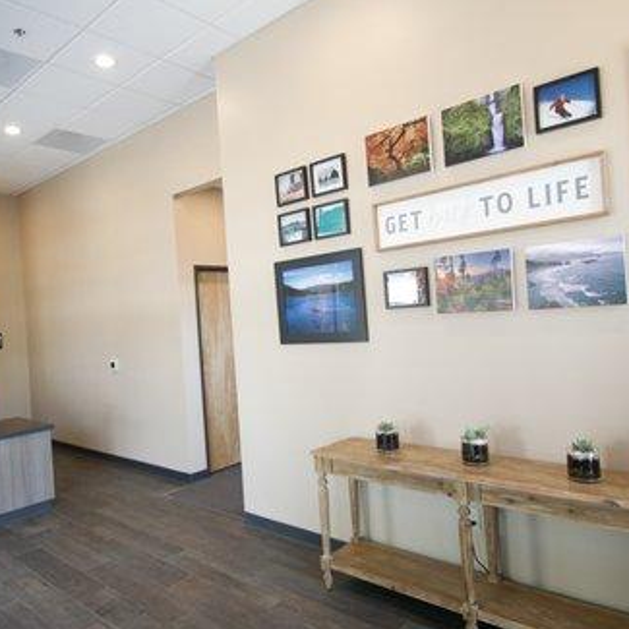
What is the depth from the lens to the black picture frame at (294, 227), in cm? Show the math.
Edge pixels: (294, 209), (294, 244)
Real size across the view ≈ 23.5 cm
Apparent size = 244 - 209 = 35 px
Focal length ≈ 510 px
Depth = focal length · real size / apparent size = 510 · 23.5 / 35 = 342.4 cm
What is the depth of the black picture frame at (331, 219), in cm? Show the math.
Edge pixels: (331, 201), (331, 238)
Real size across the view ≈ 23.8 cm
Apparent size = 238 - 201 = 37 px
Depth = focal length · real size / apparent size = 510 · 23.8 / 37 = 328.1 cm
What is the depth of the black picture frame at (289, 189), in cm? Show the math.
Edge pixels: (292, 168), (292, 204)
Real size across the view ≈ 24.3 cm
Apparent size = 204 - 168 = 36 px
Depth = focal length · real size / apparent size = 510 · 24.3 / 36 = 344.2 cm
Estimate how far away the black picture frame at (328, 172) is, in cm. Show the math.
Edge pixels: (344, 154), (312, 197)
Real size across the view ≈ 34.7 cm
Apparent size = √((344 - 312)² + (197 - 154)²) = 54 px
Depth = focal length · real size / apparent size = 510 · 34.7 / 54 = 327.7 cm
